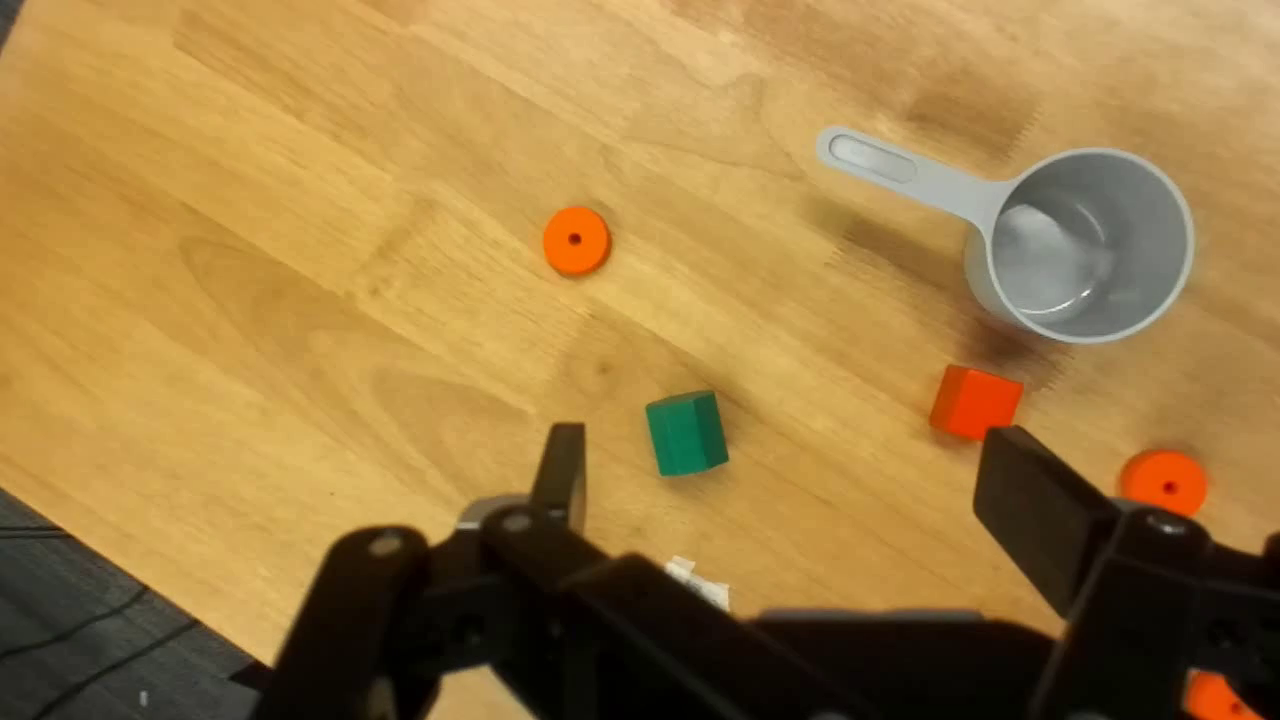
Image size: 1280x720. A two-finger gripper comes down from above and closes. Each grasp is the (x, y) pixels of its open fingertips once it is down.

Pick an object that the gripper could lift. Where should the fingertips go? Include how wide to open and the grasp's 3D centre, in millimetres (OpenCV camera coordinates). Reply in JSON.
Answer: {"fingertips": [[637, 441], [741, 417]], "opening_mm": 58, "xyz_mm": [25, 35, 398]}

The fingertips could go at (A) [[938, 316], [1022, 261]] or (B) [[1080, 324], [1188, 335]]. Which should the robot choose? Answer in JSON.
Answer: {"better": "A", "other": "finger_hits_object"}

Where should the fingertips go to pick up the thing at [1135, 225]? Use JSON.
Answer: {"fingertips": [[941, 257], [1103, 145]]}

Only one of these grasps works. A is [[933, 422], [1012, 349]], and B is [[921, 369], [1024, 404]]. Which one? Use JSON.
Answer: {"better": "B", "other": "blocked"}

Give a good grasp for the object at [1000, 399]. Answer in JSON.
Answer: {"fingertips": [[901, 367], [1038, 420]]}

